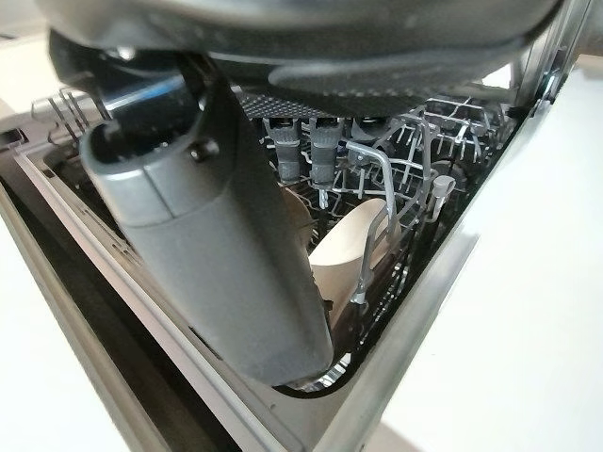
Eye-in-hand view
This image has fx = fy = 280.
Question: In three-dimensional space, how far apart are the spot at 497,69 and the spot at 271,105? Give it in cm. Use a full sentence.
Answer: The direct distance between the spot at 497,69 and the spot at 271,105 works out to 5.1 centimeters.

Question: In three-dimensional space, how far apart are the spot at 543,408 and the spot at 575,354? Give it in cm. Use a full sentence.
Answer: The direct distance between the spot at 543,408 and the spot at 575,354 works out to 4.2 centimeters.

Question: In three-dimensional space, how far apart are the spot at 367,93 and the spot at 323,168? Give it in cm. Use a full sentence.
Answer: The direct distance between the spot at 367,93 and the spot at 323,168 works out to 9.0 centimeters.

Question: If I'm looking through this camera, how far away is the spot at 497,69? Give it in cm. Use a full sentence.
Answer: The camera is separated from the spot at 497,69 by 5.6 centimeters.

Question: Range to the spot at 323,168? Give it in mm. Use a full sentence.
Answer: The camera is separated from the spot at 323,168 by 153 millimeters.

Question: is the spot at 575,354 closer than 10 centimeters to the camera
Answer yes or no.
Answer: no

